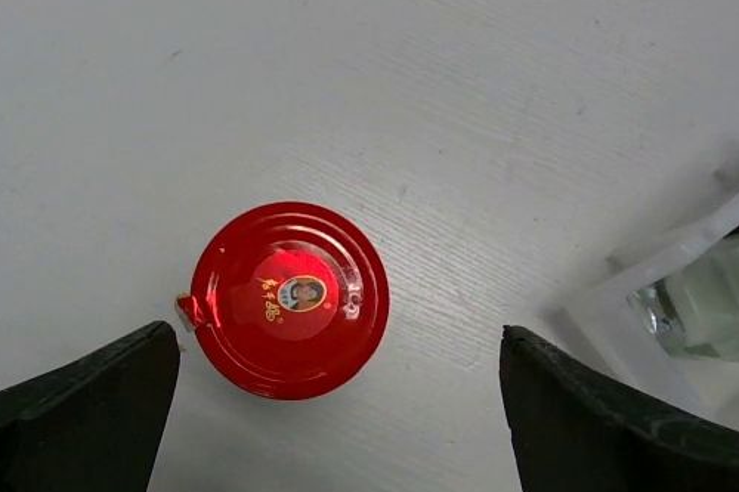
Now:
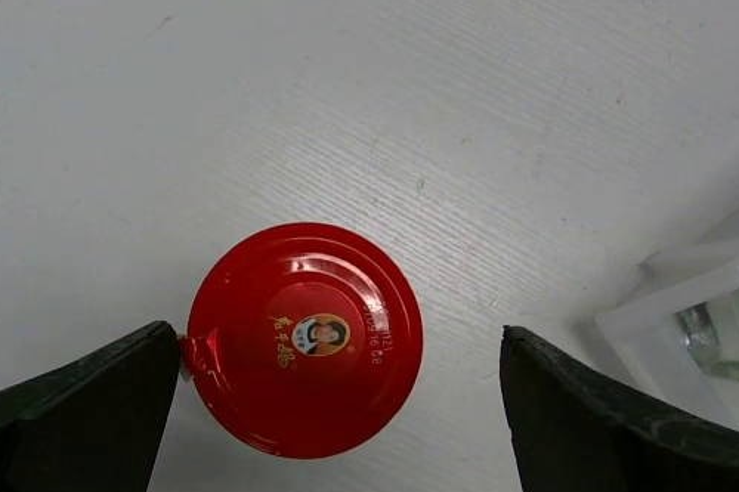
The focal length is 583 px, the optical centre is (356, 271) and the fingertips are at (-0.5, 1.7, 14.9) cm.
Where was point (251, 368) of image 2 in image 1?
[244, 322]
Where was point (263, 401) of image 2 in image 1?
[251, 348]
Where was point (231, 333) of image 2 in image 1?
[226, 293]
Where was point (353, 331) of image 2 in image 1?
[330, 290]
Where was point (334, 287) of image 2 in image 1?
[313, 254]
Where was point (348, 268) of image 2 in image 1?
[325, 238]
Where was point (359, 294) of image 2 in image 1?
[334, 260]
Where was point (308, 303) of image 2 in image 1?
[291, 267]
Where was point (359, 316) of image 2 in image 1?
[334, 278]
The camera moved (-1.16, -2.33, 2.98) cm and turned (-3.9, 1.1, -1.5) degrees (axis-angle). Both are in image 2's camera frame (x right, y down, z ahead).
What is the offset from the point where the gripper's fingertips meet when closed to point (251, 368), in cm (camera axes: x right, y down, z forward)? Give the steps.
Match in image 1: (244, 322)
Lens distortion: small
Corrected for the turn = (244, 322) rotated by (3.9, -1.1, 1.5) degrees = (232, 279)
Parallax in y = 279 − 368 = -89 px
Pixels from centre = 279 − 271 = 8 px
Depth = (focal length × move down − pixels from centre × move ahead) ÷ parallax = (583 × (-2.33) − 8 × 2.98) ÷ (-89) = (-1358.39 − 23.84) ÷ (-89) = -1382.23 ÷ (-89) = 15.5 cm
Right of the camera = (x − centre x) × depth ÷ focal length = (251 − 356) × 15.5 ÷ 583 = -2.8 cm
Down from the camera = (y − centre y) × depth ÷ focal length = (368 − 271) × 15.5 ÷ 583 = 2.6 cm
From the fingertips = (right, down, depth) − fingertips = (-2.8, 2.6, 15.5) − (-0.5, 1.7, 14.9) = (-2.3, 0.9, 0.6) cm
Between the fingers? maybe
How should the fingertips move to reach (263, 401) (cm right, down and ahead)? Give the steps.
Match in image 1: (251, 348)
Lens distortion: small
Corrected for the turn = (251, 348) rotated by (3.9, -1.1, 1.5) degrees = (239, 305)
Parallax in y = 305 − 401 = -96 px
Pixels from centre = 305 − 271 = 34 px
Depth = (focal length × move down − pixels from centre × move ahead) ÷ parallax = (583 × (-2.33) − 34 × 2.98) ÷ (-96) = (-1358.39 − 101.32) ÷ (-96) = -1459.71 ÷ (-96) = 15.2 cm
Right of the camera = (x − centre x) × depth ÷ focal length = (263 − 356) × 15.2 ÷ 583 = -2.4 cm
Down from the camera = (y − centre y) × depth ÷ focal length = (401 − 271) × 15.2 ÷ 583 = 3.4 cm
From the fingertips = (right, down, depth) − fingertips = (-2.4, 3.4, 15.2) − (-0.5, 1.7, 14.9) = (-1.9, 1.7, 0.3) cm
Between the fingers? maybe
